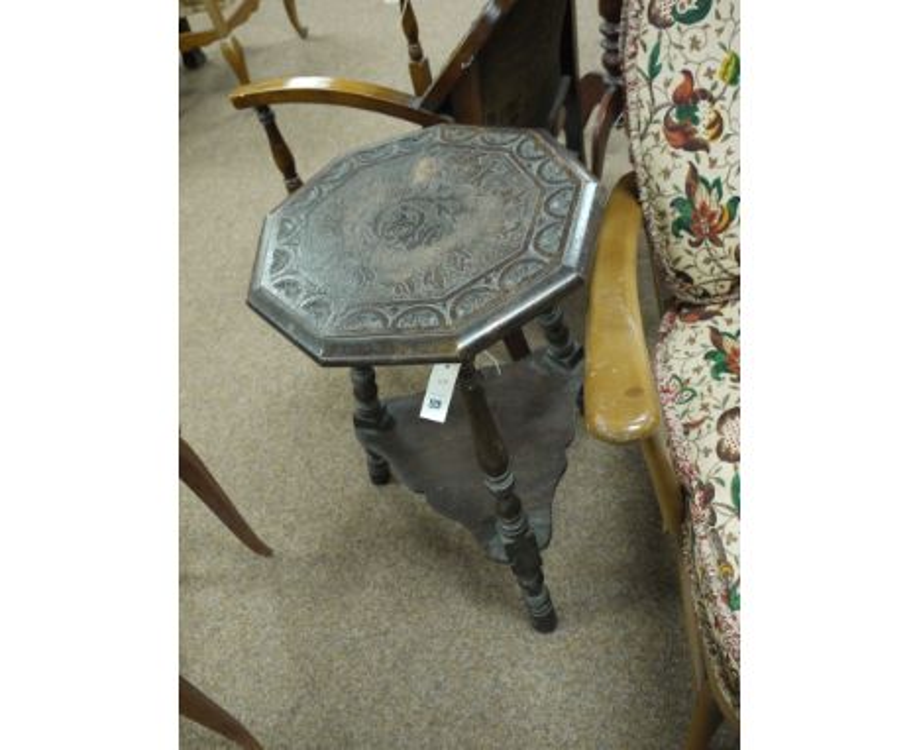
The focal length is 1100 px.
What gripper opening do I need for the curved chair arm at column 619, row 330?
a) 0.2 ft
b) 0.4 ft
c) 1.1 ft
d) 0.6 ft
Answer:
a)
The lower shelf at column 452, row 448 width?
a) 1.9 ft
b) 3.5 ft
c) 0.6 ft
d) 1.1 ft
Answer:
d)
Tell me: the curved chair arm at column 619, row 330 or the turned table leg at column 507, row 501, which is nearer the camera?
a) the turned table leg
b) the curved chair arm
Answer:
b)
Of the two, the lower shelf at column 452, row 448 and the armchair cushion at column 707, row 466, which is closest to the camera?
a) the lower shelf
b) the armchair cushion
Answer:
b)
